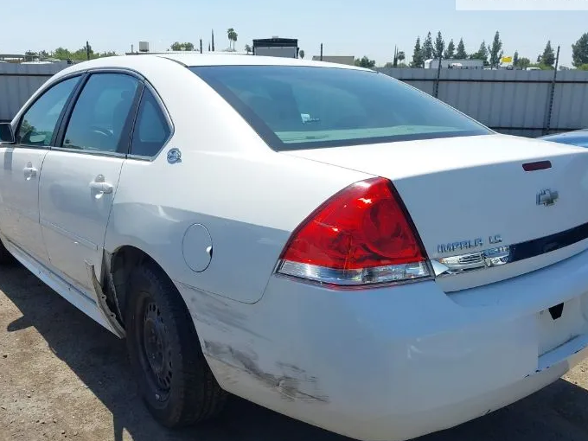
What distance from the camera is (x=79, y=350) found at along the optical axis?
11.1ft

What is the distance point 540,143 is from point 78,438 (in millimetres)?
2352

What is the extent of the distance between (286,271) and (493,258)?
685 mm

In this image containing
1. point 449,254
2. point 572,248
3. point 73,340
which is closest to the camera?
point 449,254

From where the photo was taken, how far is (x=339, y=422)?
180 centimetres

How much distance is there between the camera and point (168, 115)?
8.24ft

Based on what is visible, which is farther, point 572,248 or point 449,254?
point 572,248

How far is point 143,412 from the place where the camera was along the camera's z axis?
2.72 meters

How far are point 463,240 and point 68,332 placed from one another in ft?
8.91

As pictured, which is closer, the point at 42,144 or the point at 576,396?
the point at 576,396

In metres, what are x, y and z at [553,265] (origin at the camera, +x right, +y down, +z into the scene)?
(0.95, 0.16, 2.12)

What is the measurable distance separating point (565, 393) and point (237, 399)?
165 cm

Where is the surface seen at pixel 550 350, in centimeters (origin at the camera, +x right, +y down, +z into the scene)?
(91, 46, 204)

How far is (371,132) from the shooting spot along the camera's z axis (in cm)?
244

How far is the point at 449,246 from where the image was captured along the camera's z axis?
1808mm

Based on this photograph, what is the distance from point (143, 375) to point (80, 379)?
579 millimetres

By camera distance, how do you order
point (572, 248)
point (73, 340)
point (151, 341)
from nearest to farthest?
point (572, 248) → point (151, 341) → point (73, 340)

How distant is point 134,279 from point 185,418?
0.64m

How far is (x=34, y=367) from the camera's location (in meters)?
3.17

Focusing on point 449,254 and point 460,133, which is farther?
point 460,133

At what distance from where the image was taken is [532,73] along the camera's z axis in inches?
616

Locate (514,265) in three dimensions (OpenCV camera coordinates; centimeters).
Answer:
(75, 15, 196)

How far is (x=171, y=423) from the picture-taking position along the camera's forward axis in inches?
97.7
